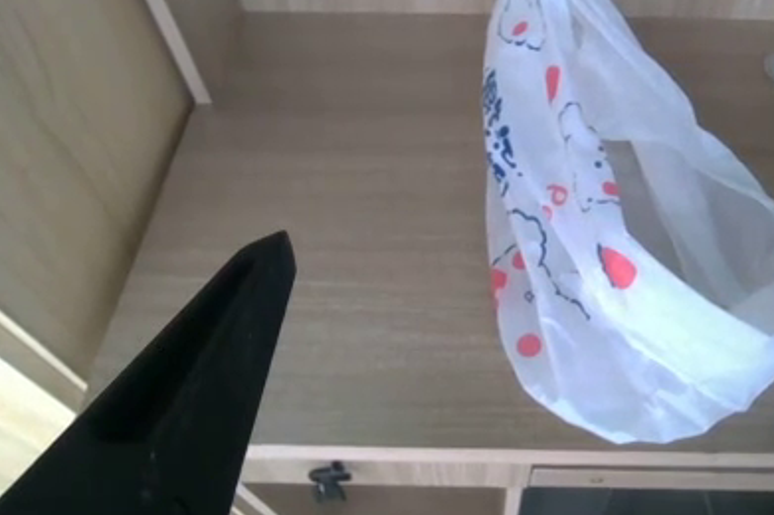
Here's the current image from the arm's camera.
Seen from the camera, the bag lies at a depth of 409 millimetres.
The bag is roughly 287 millimetres across.
